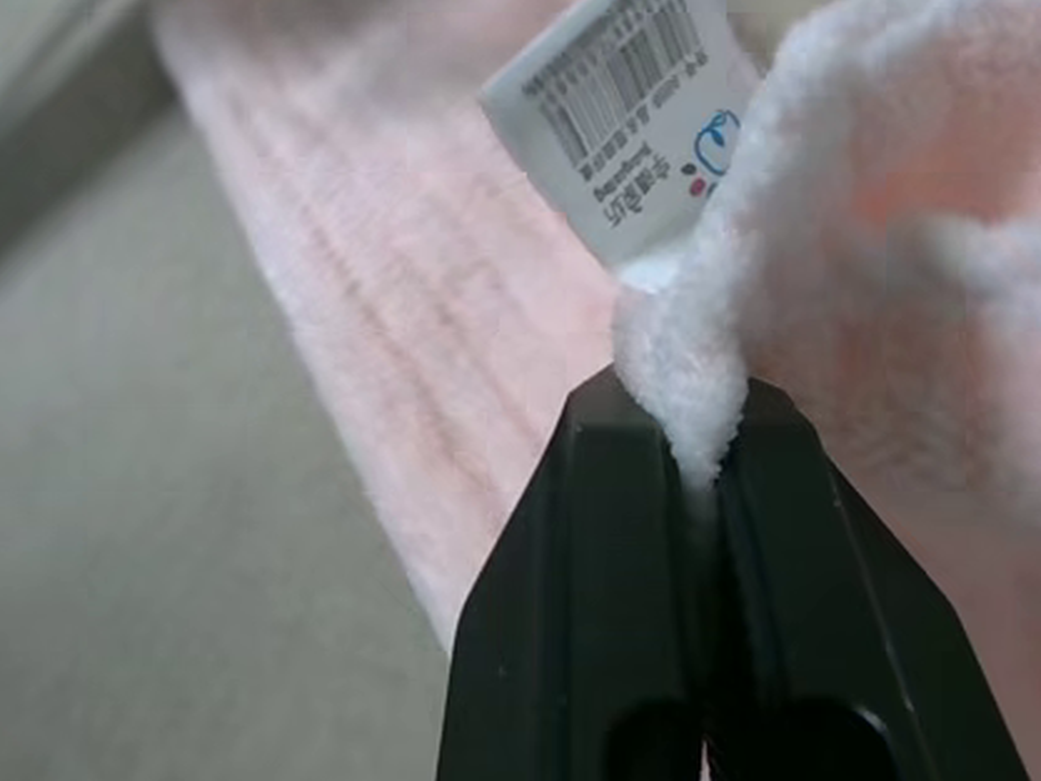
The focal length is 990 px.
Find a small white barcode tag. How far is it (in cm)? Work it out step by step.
Position in the image: (630, 96)
Opposite edges: (545, 196), (730, 24)
Size in the image = √((730 − 545)² + (196 − 24)²) = 253 px
True size ≈ 2.9 cm
Distance = focal length × true size ÷ size in the image = 990 × 2.9 ÷ 253 = 11.3 cm
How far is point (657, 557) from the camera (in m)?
0.066
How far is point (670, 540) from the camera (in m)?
0.068
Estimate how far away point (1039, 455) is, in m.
0.088
